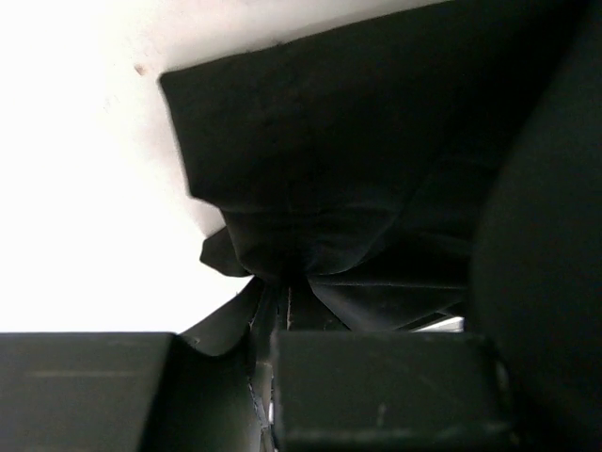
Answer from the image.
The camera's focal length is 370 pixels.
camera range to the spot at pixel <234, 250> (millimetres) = 123
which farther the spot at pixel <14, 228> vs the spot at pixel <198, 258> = spot at pixel <198, 258>
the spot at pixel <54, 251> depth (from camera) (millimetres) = 104
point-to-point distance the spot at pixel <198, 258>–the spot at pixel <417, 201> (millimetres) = 74
